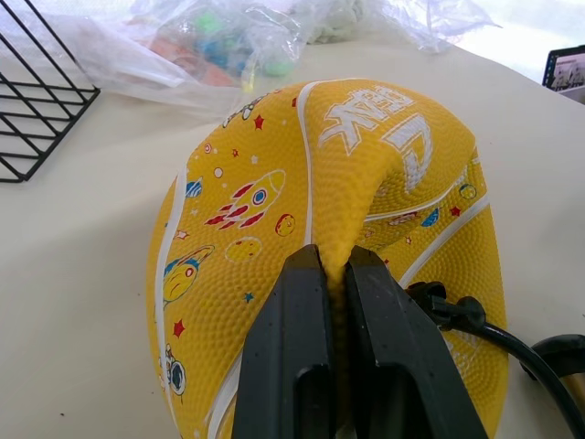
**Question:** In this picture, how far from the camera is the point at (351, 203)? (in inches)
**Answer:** 3 in

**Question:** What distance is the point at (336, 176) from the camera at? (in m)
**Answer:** 0.09 m

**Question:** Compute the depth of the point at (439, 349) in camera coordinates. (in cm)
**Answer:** 6 cm

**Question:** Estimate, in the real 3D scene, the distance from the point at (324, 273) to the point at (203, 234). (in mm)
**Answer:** 68 mm

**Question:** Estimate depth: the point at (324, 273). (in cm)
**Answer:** 8 cm

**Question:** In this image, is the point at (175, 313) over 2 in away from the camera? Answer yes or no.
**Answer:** yes

